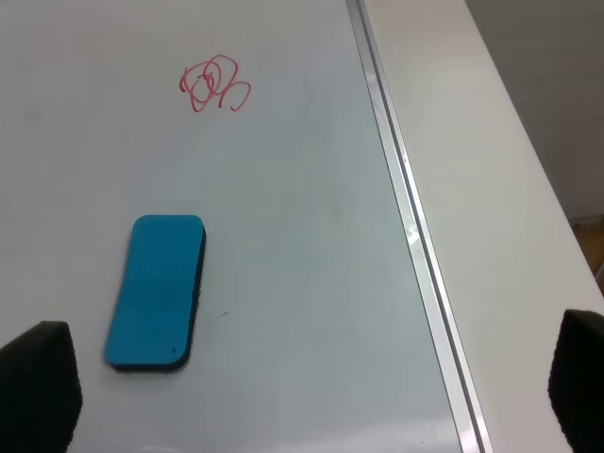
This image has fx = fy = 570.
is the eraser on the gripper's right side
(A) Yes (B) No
B
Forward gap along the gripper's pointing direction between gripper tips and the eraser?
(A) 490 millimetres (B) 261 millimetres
B
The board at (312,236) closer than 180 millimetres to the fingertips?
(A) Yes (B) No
B
